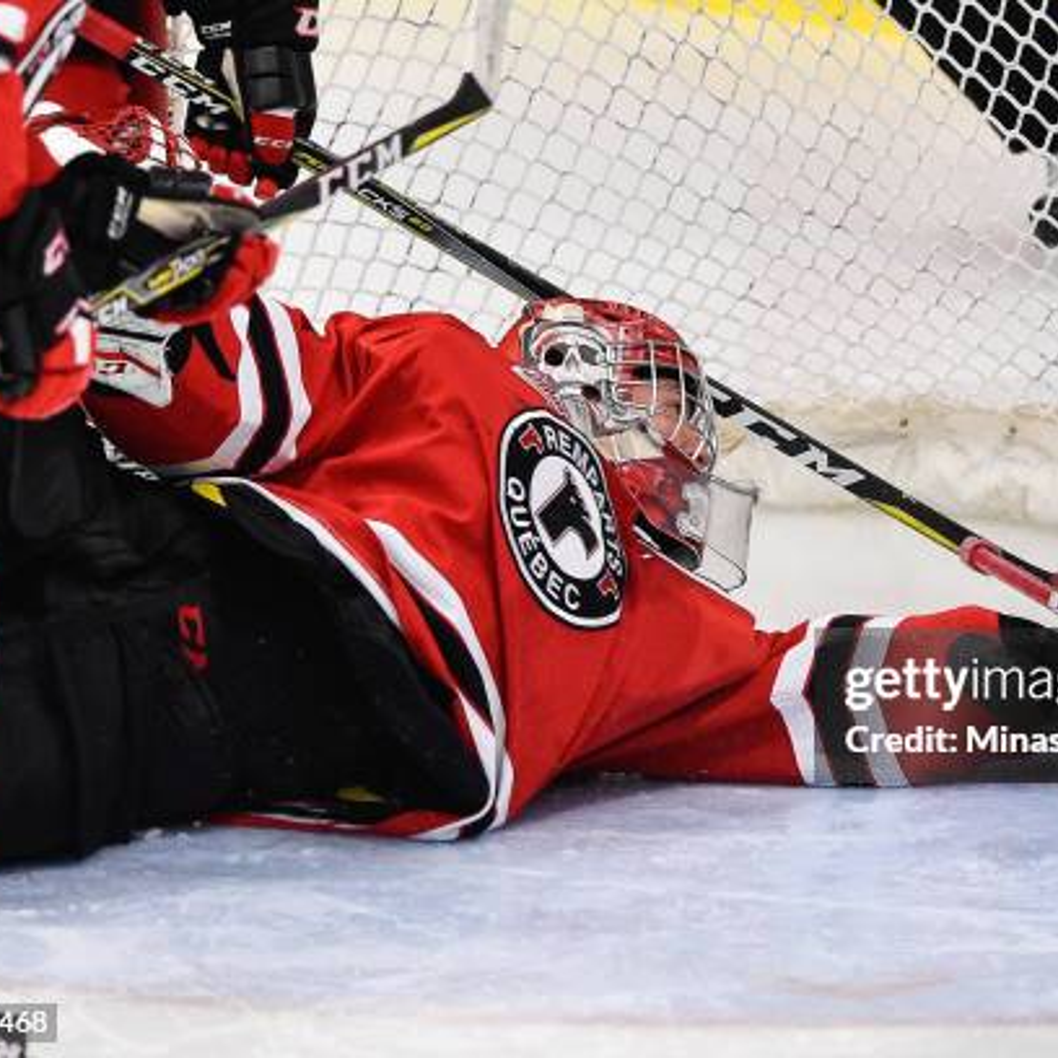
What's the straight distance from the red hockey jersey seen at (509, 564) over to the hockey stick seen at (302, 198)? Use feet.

2ft

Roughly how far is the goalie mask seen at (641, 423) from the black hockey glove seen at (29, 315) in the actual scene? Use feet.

4ft

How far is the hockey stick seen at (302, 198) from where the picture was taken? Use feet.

11ft

